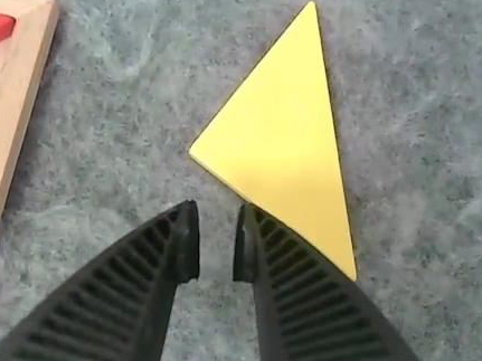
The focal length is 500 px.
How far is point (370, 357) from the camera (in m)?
0.083
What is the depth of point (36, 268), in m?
0.158
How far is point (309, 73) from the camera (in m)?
0.176
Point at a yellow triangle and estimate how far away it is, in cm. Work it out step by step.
Position in the image: (267, 144)
Opposite edges: (197, 161), (335, 140)
Apparent size = √((335 - 197)² + (161 - 140)²) = 140 px
Actual size ≈ 4.8 cm
Distance = focal length · actual size / apparent size = 500 · 4.8 / 140 = 17.1 cm
